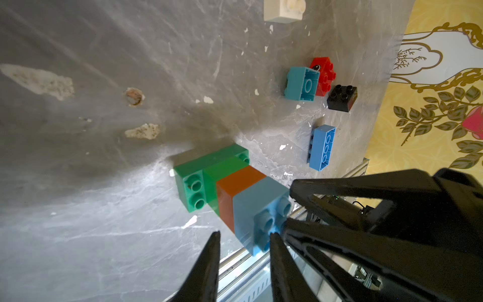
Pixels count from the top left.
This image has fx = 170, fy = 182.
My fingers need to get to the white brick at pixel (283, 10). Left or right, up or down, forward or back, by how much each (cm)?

right: 3.3 cm, up: 11.8 cm, forward: 10.6 cm

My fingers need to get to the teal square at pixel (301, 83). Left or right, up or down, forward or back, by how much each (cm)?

right: 6.1 cm, up: 6.4 cm, forward: 12.0 cm

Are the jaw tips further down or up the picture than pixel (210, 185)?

down

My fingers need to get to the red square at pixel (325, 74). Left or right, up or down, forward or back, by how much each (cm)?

right: 10.1 cm, up: 6.8 cm, forward: 15.8 cm

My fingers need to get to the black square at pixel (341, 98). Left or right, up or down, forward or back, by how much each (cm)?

right: 14.9 cm, up: 3.4 cm, forward: 19.4 cm

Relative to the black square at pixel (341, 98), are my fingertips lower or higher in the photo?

lower

